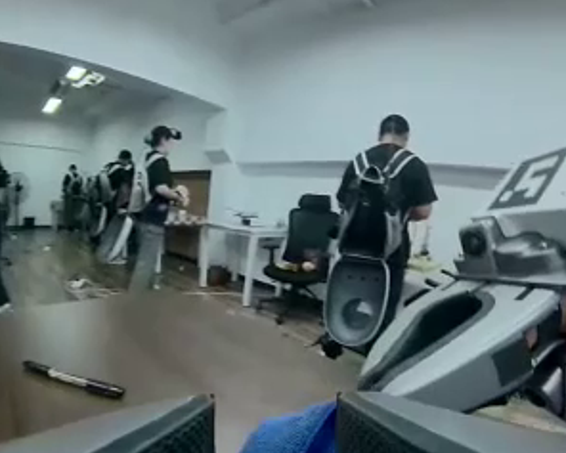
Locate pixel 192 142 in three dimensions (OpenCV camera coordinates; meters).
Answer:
(-1.190, -1.130, 3.688)

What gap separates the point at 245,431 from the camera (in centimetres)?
23.9

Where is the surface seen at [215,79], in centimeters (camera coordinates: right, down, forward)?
(-74.5, -166.7, 305.5)

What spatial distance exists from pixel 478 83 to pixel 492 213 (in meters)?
2.460

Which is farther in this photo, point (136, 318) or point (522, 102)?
point (522, 102)

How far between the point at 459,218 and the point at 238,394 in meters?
2.273

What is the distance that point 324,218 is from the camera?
270.5 cm

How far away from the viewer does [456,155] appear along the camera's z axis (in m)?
2.032

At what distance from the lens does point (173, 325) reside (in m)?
0.457

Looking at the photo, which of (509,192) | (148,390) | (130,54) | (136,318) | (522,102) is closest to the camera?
(509,192)

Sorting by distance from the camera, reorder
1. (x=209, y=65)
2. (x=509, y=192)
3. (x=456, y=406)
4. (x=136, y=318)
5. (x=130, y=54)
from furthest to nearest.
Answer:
1. (x=209, y=65)
2. (x=130, y=54)
3. (x=136, y=318)
4. (x=509, y=192)
5. (x=456, y=406)

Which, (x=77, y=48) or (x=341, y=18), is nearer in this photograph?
(x=77, y=48)

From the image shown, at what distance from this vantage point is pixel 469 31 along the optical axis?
6.205 feet

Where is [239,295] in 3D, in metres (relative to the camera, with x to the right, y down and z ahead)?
(-0.443, 0.709, 2.892)

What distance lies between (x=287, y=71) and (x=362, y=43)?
32.40 inches

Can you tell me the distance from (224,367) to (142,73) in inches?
114.99

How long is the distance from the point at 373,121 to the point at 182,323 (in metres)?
2.427

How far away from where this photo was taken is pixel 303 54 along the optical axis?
9.167 ft

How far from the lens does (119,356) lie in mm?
335

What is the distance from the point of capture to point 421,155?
219.0 cm

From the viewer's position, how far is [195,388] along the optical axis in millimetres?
294

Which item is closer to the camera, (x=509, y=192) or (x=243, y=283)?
(x=509, y=192)

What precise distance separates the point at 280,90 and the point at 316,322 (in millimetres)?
2371
